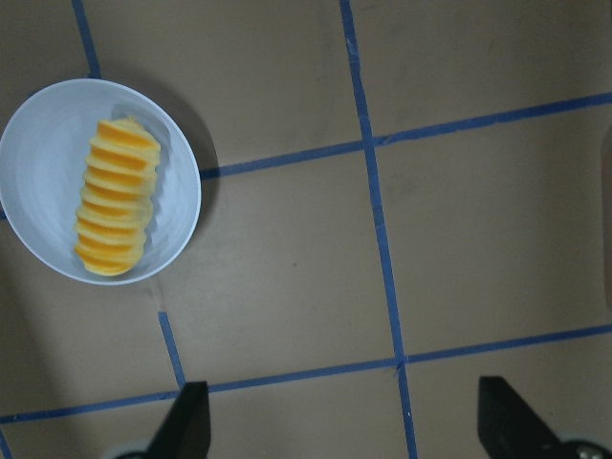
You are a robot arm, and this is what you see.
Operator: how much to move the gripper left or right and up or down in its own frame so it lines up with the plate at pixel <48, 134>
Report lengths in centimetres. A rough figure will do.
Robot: 27 cm left, 13 cm up
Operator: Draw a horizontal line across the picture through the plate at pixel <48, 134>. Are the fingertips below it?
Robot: yes
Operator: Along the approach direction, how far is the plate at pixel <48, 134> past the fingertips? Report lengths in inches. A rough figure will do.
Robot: about 11 in
